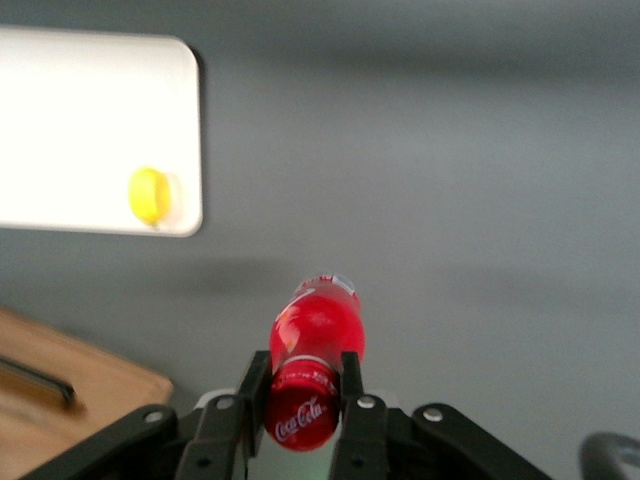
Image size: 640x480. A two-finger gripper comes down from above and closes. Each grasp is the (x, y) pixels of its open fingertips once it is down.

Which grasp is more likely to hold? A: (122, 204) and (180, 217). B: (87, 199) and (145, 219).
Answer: A

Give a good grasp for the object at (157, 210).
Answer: [[119, 188], [183, 201]]

